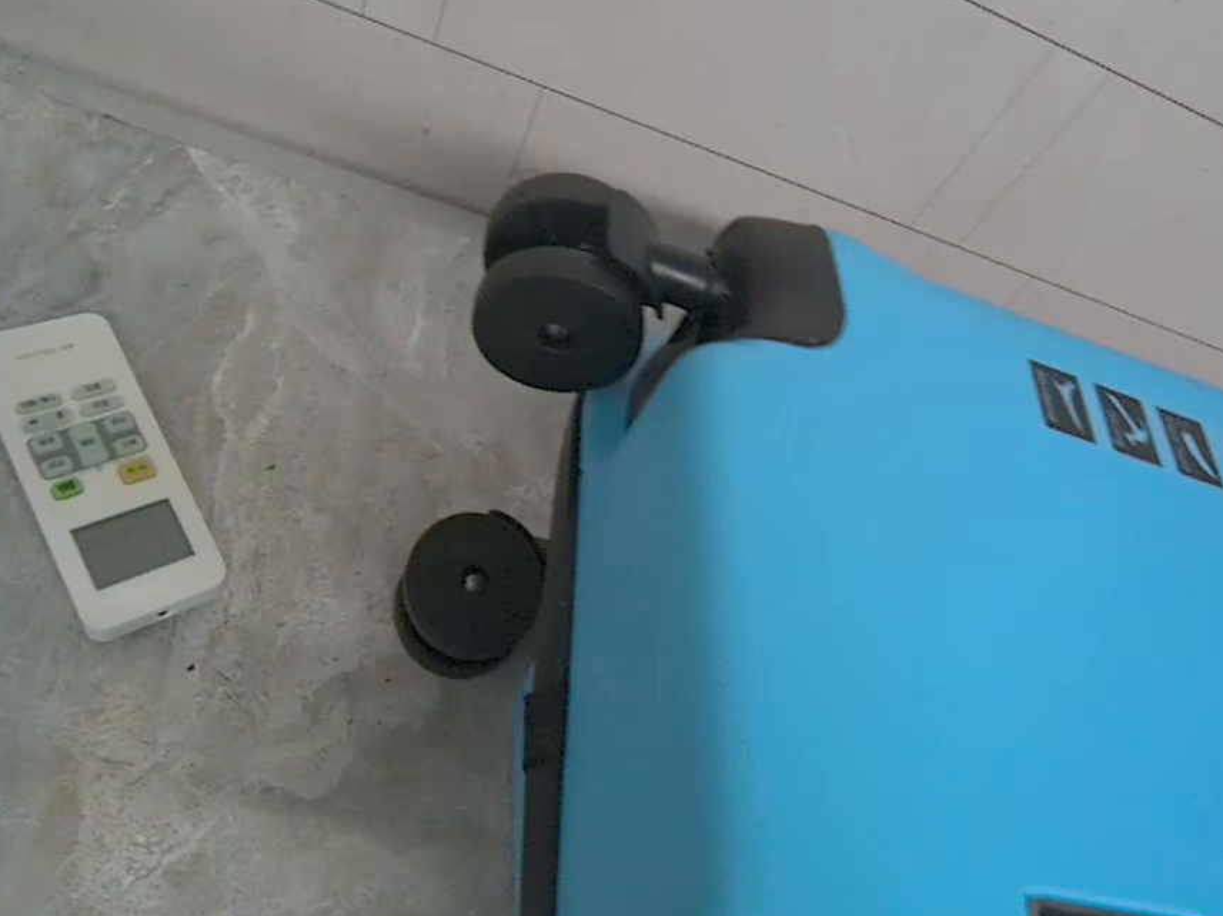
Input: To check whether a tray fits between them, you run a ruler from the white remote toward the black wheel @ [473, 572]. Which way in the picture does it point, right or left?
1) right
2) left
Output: 1)
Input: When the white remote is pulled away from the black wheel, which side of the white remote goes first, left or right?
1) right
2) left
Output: 2)
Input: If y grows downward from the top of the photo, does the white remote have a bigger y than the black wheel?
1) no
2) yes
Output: 1)
